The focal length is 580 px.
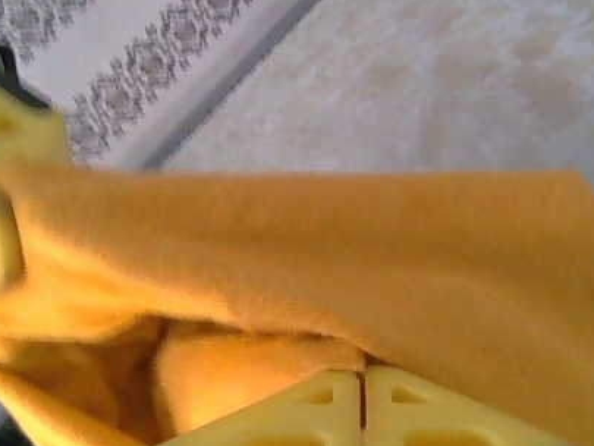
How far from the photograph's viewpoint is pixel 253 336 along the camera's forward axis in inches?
4.07

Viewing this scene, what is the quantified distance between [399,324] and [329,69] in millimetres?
537

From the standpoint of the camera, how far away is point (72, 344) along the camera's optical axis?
11.4cm

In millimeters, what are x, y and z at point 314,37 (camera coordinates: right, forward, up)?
(20, 661, 216)

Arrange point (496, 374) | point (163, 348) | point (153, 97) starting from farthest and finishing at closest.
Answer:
point (153, 97) > point (163, 348) > point (496, 374)

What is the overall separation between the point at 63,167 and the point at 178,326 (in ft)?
0.120

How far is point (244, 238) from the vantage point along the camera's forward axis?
0.102 meters

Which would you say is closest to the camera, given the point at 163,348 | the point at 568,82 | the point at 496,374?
the point at 496,374

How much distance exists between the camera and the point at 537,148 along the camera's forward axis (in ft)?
1.237

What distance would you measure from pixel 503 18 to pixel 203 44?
408mm

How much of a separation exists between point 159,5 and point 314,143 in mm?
309

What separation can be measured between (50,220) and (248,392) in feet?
0.143

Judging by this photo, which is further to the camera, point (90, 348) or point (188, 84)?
point (188, 84)

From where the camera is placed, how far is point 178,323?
0.116 metres

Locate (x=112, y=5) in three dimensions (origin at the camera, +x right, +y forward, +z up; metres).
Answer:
(-0.215, 0.678, 0.255)

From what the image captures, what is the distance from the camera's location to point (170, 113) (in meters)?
0.763

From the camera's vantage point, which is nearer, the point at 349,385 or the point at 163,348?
the point at 349,385

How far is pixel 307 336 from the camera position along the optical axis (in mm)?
97

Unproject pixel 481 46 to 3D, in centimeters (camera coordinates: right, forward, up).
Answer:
(15.8, 47.1, 15.1)

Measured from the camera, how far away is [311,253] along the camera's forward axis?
106 millimetres

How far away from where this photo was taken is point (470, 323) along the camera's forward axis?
10.1 cm

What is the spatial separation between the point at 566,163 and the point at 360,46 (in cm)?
29.8
